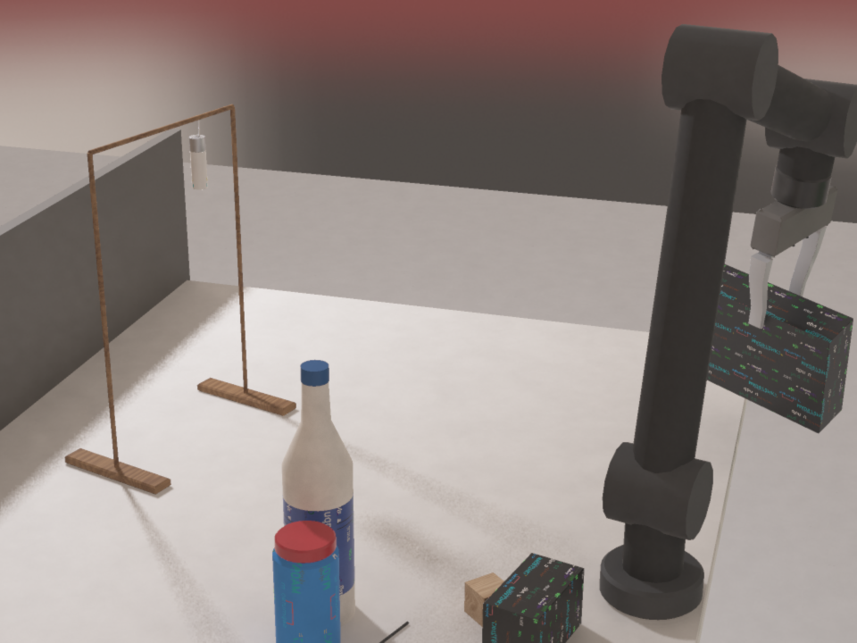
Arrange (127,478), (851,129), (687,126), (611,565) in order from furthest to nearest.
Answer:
(127,478) > (851,129) > (611,565) > (687,126)

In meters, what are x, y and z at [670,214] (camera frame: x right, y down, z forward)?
(0.256, -0.113, 1.541)

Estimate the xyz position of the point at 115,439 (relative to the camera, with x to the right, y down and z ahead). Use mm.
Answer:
(-407, 154, 1894)

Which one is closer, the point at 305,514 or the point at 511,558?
the point at 305,514

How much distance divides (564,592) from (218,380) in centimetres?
79.6

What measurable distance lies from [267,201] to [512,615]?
463.9cm

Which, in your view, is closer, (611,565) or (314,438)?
(314,438)

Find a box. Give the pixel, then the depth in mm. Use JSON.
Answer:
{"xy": [781, 353], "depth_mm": 1909}

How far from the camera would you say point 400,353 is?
7.507 feet

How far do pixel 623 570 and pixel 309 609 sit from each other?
375 mm

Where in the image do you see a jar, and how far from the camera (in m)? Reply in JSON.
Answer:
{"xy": [306, 584], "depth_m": 1.480}

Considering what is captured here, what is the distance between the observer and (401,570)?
5.598 feet

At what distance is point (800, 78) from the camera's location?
1663 mm

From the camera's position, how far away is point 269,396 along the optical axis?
2.111m

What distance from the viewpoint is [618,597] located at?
5.319 ft

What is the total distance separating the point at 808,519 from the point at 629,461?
2203 millimetres

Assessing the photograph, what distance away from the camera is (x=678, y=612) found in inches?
63.47

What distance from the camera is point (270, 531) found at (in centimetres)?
178.5

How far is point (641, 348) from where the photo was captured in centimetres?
231.0
